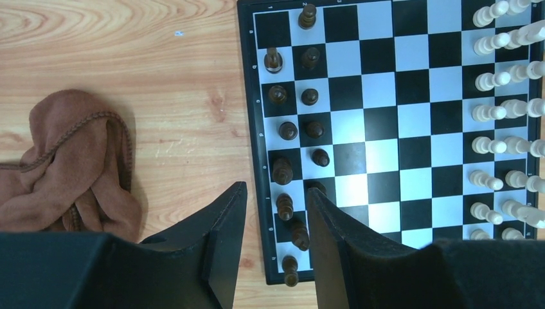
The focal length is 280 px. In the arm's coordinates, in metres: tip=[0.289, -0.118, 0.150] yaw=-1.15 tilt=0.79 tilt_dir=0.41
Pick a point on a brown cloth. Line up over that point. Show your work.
Brown cloth: at (65, 189)
Going straight down, the gripper lands at: (276, 173)
Error right in the picture ≈ -0.187 m
Error up in the picture ≈ -0.021 m
Picture right, in the arm's axes = (cos(yaw), sin(yaw)) = (cos(-1.15), sin(-1.15)) = (0.408, -0.913)
Picture up, in the arm's axes = (-sin(yaw), cos(yaw)) = (0.913, 0.408)
Move = error right × picture right + error up × picture up = -0.187 × (0.408, -0.913) + (-0.021) × (0.913, 0.408) = (-0.095, 0.162) m
New position = tip + move = (0.289, -0.118) + (-0.095, 0.162) = (0.194, 0.044) m
Length of the move = √((-0.095)² + 0.162²) = 0.188 m
Lined up before moving (within 0.02 m)? 0.188 ≥ 0.02, so no
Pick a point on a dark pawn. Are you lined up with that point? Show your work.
Dark pawn: at (290, 265)
Going straight down, the gripper lands at: (276, 173)
Error right in the picture ≈ 0.015 m
Error up in the picture ≈ -0.098 m
Picture right, in the arm's axes = (cos(yaw), sin(yaw)) = (cos(-1.15), sin(-1.15)) = (0.408, -0.913)
Picture up, in the arm's axes = (-sin(yaw), cos(yaw)) = (0.913, 0.408)
Move = error right × picture right + error up × picture up = 0.015 × (0.408, -0.913) + (-0.098) × (0.913, 0.408) = (-0.083, -0.054) m
New position = tip + move = (0.289, -0.118) + (-0.083, -0.054) = (0.206, -0.172) m
Length of the move = √((-0.083)² + (-0.054)²) = 0.099 m
Lined up (within 0.02 m)? 0.099 ≥ 0.02, so no
